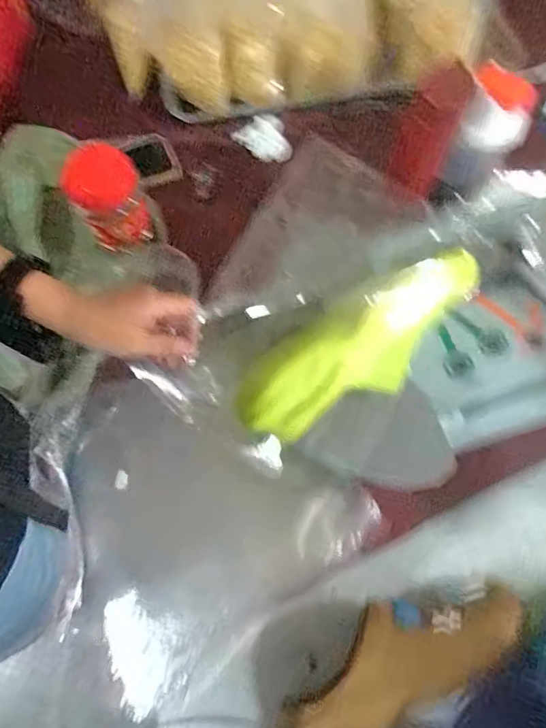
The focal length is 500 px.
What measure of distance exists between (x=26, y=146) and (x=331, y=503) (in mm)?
676

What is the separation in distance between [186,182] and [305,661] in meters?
0.667

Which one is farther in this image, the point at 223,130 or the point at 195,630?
the point at 223,130

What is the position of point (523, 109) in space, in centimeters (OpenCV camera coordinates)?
(29.3, -29.8, 58.2)

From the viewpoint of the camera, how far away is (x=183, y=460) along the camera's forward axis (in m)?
0.634

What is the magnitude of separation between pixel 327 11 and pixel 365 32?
0.068m

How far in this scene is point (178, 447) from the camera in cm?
63.6

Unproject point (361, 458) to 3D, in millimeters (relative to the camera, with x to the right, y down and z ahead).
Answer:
(100, 108, 562)

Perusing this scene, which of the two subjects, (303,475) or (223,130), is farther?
(223,130)

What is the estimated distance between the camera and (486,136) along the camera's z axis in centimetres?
62.5

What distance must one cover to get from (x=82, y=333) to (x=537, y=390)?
0.520 meters

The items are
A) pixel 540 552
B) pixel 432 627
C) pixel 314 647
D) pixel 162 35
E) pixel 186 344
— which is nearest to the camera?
pixel 186 344

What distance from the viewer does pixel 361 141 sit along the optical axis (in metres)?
0.755

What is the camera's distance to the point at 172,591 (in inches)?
23.28

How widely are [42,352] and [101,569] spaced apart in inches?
10.71

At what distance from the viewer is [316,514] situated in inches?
24.09

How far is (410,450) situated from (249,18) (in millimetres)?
661

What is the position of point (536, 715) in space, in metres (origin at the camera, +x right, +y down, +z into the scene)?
(0.231, 0.308, 0.435)

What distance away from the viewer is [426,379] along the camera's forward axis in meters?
0.610

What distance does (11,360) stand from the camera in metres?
0.606

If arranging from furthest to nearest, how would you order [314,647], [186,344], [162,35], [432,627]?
[162,35]
[314,647]
[432,627]
[186,344]

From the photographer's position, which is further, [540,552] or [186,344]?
[540,552]

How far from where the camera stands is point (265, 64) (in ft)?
2.404
